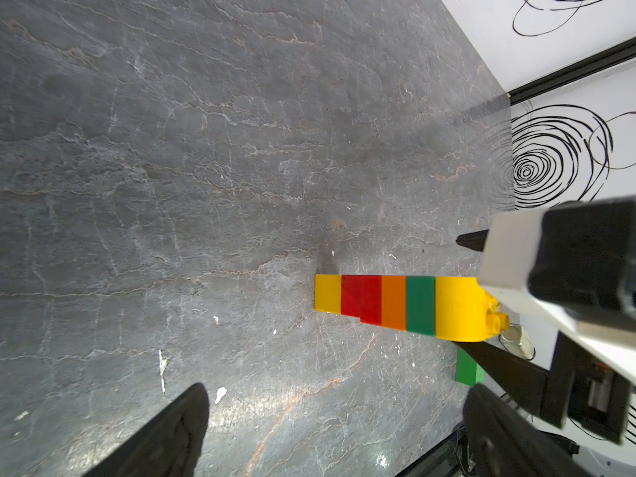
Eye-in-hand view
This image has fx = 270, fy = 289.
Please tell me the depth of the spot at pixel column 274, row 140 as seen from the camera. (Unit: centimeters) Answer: 24.3 centimeters
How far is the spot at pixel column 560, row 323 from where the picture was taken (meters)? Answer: 0.077 meters
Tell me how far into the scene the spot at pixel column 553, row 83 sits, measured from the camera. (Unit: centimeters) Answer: 66.3 centimeters
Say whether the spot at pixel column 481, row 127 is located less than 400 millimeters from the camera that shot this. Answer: No
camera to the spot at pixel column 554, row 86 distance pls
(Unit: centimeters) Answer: 66.4 centimeters
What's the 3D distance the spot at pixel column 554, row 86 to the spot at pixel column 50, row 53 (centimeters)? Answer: 96.9 centimeters
